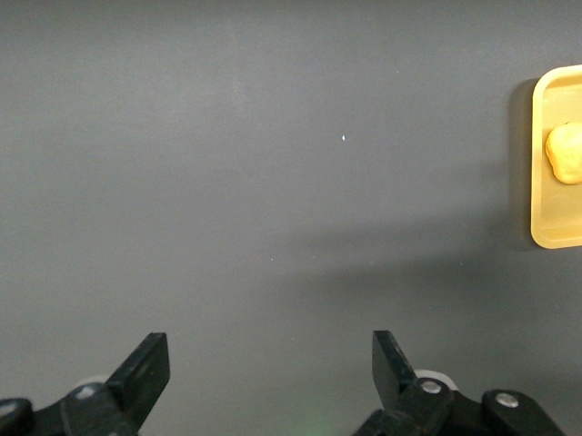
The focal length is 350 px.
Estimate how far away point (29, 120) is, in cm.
52.2
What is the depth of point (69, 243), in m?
0.562
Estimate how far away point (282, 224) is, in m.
0.556
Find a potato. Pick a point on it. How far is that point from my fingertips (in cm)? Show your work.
Where the fingertips would meet: at (271, 355), depth ≈ 16.4 cm
Potato: at (568, 153), depth ≈ 49.6 cm
Ahead = object depth - fingertip depth = 49.6 - 16.4 = 33.2 cm
Right of the fingertips ≈ 40.1 cm
Down from the fingertips ≈ -16.0 cm
Distance = sqrt(ahead^2 + right^2 + down^2) = sqrt(33.2^2 + 40.1^2 + (-16.0)^2) = 54.5 cm
